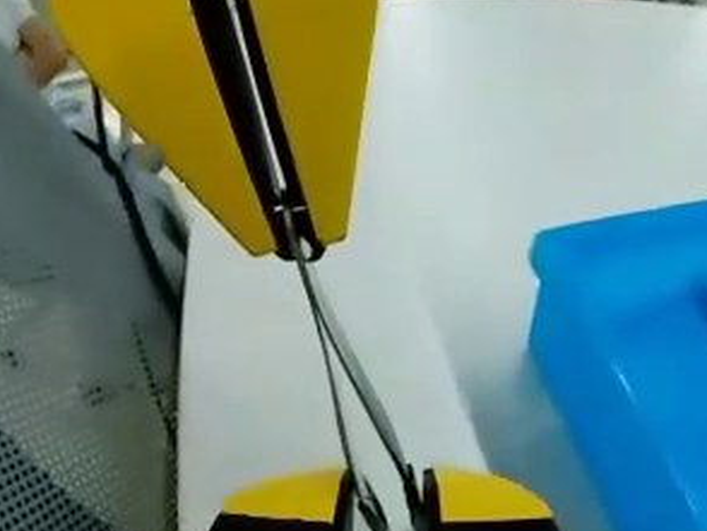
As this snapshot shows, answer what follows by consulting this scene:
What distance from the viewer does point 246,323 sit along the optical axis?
21.6cm

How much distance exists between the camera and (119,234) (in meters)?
0.216

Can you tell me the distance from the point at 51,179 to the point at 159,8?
169mm

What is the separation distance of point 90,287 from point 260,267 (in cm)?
8.3

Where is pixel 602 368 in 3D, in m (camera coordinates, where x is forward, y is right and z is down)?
(0.133, 0.071, 0.031)

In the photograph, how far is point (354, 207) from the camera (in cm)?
27.4

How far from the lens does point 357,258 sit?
0.243 m

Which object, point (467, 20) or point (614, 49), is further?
point (467, 20)

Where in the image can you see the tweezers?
[330, 354]

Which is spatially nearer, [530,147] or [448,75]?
[530,147]

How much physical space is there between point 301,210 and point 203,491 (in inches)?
5.42

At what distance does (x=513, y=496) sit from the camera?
88 mm

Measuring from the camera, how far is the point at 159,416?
0.196m

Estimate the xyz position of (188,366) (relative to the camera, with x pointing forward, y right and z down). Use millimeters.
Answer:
(200, -68, 42)

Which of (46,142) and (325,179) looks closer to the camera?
(325,179)

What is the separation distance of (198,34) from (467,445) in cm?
15.6

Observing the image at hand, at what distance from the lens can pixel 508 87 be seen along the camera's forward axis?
15.11 inches

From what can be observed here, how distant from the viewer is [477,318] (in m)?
0.210
